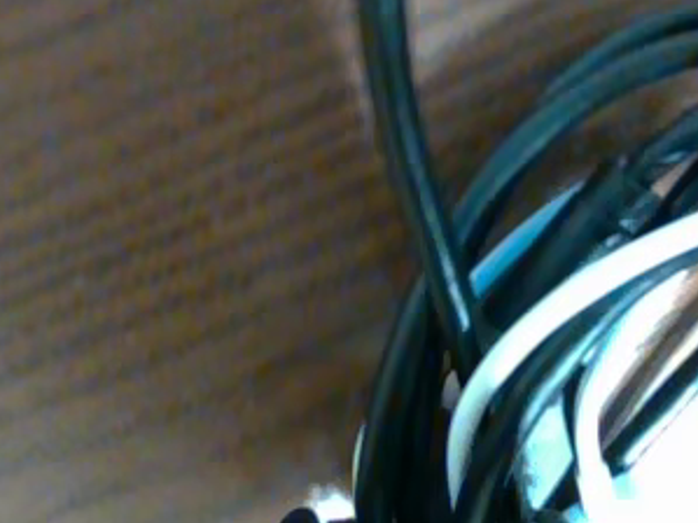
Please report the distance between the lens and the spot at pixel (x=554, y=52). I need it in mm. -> 94
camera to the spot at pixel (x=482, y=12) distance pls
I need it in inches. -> 3.6
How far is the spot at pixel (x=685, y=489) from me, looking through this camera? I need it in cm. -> 11.2
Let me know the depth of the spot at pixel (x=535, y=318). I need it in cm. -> 8.8
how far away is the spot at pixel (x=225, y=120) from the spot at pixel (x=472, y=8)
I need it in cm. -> 3.2
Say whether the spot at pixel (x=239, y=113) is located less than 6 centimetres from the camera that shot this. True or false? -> false
